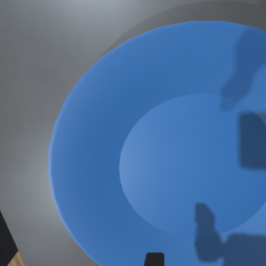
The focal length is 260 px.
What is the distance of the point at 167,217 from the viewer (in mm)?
218

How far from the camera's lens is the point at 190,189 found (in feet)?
0.679

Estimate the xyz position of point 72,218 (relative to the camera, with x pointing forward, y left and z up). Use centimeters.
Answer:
(21.0, 4.5, -6.5)

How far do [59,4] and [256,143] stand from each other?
0.168 m

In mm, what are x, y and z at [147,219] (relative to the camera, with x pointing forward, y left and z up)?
(221, -12, -73)

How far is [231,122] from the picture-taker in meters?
0.185

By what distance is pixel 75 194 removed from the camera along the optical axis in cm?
20.6

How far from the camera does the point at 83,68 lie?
19.2 cm

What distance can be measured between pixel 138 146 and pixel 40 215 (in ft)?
0.354

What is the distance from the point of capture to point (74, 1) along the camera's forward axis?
0.179m

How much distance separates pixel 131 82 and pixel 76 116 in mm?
44

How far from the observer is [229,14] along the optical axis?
16.6 cm

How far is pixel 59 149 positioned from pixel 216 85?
11.8cm

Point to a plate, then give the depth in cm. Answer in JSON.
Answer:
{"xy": [201, 150], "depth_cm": 19.5}

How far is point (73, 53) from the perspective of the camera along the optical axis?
7.46 inches
